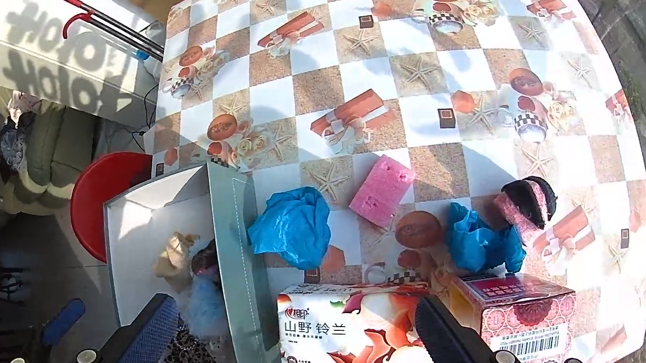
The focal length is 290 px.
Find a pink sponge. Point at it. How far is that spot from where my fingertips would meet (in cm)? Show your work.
Where the fingertips would meet: at (298, 292), depth ≈ 12.9 cm
Pink sponge: at (376, 200), depth ≈ 29.3 cm
Forward = object depth − fingertip depth = 29.3 − 12.9 = 16.4 cm
Right of the fingertips ≈ 8.4 cm
Down from the fingertips ≈ -5.0 cm
Distance = √(forward² + right² + down²) = √(16.4² + 8.4² + (-5.0)²) = 19.1 cm
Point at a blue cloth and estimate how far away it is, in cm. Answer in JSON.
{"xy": [293, 228], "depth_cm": 29.1}
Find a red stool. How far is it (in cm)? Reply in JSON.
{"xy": [106, 178], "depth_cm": 62.4}
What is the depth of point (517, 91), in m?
0.25
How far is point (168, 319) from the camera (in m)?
0.10
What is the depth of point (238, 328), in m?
0.27
